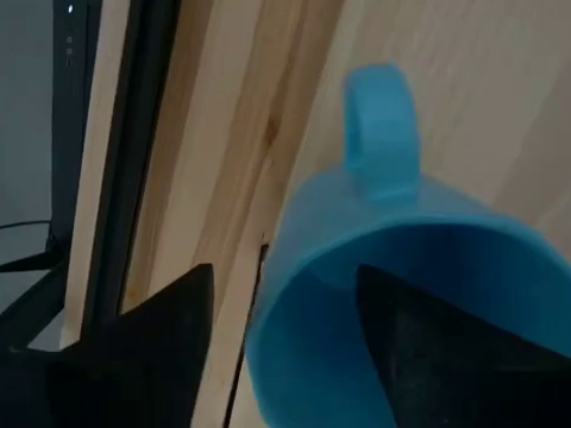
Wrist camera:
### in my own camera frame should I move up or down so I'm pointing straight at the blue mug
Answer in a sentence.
In the camera picture, the vertical way to aim at the blue mug is down.

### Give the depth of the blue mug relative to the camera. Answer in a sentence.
Along the camera's viewing axis, the blue mug is 119 mm out.

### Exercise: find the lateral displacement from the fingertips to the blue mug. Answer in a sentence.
Laterally, the blue mug lies away from the gripper tips by 10 mm to the right.

